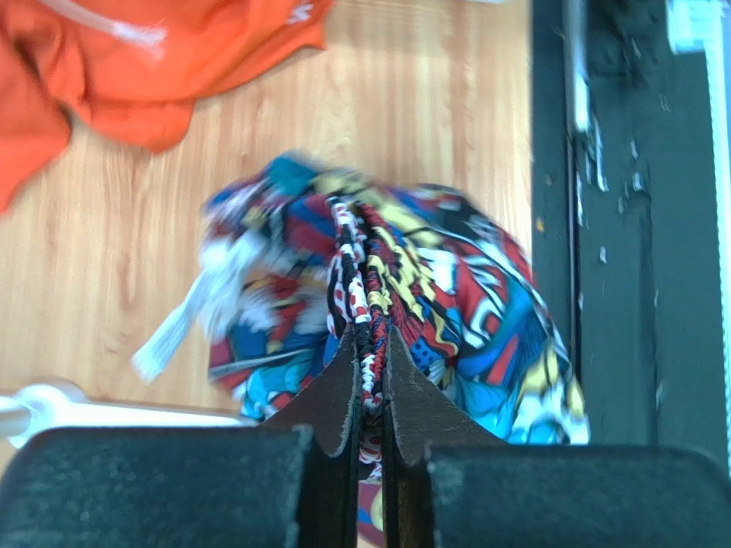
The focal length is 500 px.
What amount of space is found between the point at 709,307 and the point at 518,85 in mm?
252

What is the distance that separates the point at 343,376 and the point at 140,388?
395 millimetres

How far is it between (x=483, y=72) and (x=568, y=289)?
0.693 feet

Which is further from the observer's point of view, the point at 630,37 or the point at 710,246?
the point at 630,37

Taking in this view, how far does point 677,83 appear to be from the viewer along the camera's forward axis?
0.429m

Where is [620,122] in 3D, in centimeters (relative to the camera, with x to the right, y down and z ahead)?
(22.6, -13.5, 43.1)

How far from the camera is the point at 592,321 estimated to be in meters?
0.412

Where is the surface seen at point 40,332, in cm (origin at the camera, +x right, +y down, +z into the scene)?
(-29.6, 5.4, 45.4)

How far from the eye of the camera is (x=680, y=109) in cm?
42.5

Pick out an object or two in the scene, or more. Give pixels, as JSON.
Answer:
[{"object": "shorts", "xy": [455, 285]}, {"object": "white drawstring", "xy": [179, 326]}]

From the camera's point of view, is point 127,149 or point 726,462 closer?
point 726,462

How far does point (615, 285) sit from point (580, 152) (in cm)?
12.2

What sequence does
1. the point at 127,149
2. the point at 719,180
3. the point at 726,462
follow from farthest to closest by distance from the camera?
1. the point at 127,149
2. the point at 719,180
3. the point at 726,462

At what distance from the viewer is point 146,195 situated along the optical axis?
463 millimetres

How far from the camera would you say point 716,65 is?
0.429 meters

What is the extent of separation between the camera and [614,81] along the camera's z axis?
1.430ft

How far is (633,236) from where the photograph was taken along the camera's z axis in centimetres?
41.6

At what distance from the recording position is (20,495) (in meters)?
0.032
